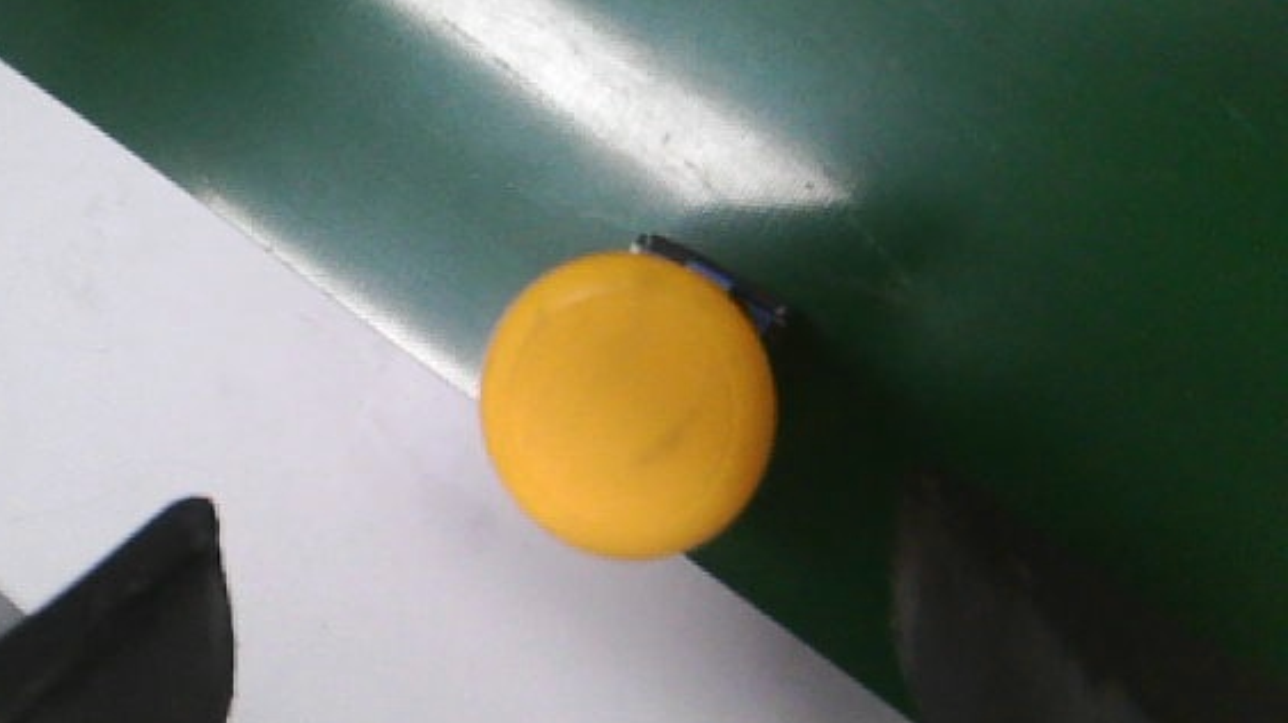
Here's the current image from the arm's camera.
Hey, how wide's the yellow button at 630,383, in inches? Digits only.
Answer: 1.4
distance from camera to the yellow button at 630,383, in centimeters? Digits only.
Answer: 13.3
